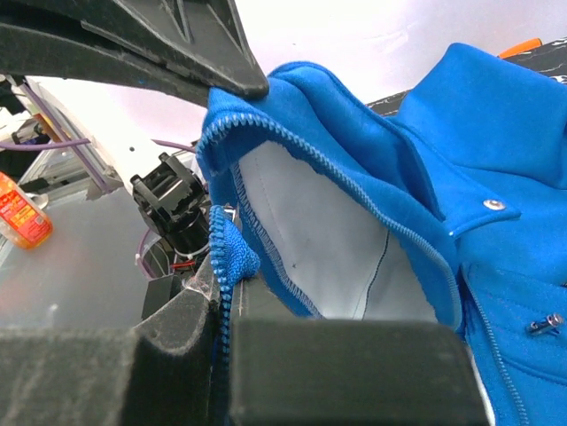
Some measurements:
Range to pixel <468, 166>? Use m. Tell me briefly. I'd say 0.428 m.
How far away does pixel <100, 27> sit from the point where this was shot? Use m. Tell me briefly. Roughly 0.144 m from the viewpoint.
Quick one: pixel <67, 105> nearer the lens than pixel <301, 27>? Yep.
